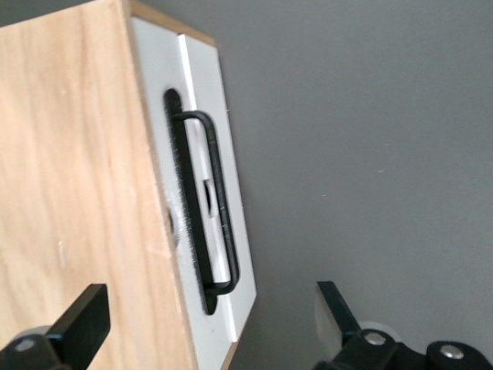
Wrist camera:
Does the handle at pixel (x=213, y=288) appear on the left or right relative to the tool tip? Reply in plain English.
To bring the tool in line with the handle at pixel (x=213, y=288), nudge it left.

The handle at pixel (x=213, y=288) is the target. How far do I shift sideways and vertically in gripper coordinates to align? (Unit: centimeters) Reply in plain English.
To line the gripper up with the handle at pixel (x=213, y=288) in its own frame, it should move 1.1 cm to the left and 5.9 cm down.

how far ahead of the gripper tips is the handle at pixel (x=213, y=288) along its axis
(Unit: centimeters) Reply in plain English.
Only counting the approach direction, the handle at pixel (x=213, y=288) is forward of the fingertip plane by 15.5 cm.

